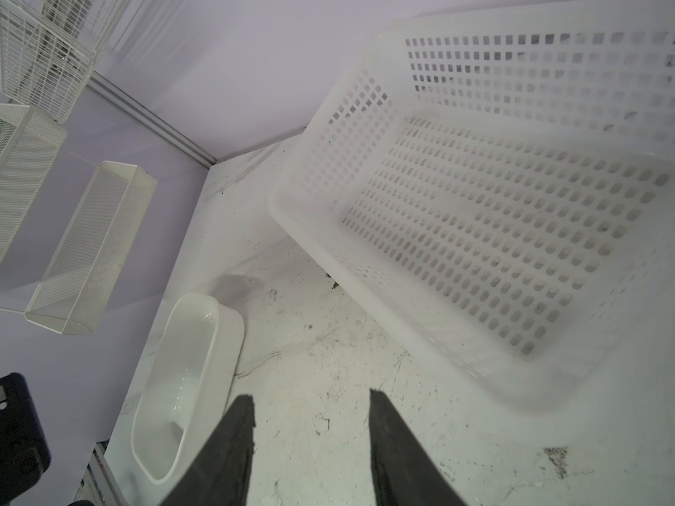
Input: How far is the spot at pixel x=537, y=87 from where the picture was taken? Give it in m.
Output: About 0.283 m
Input: Is the spot at pixel x=503, y=489 in excess of 0.35 m from the lens? Answer yes or no.
Output: No
Input: Quick one: depth of the spot at pixel x=146, y=64? Give it in m.
Output: About 0.530 m
Input: So how far away from us is the spot at pixel x=3, y=113 in this picture? Give it in m.
Output: About 0.441 m
Input: What's the straight distance from the spot at pixel x=271, y=365 over to the spot at pixel x=146, y=64? Give it in m.
Output: About 0.605 m
Input: Let me know how far beyond the spot at pixel x=593, y=206 the spot at pixel x=271, y=365 sits along the viewing direction. Give it in m.
Output: About 0.136 m
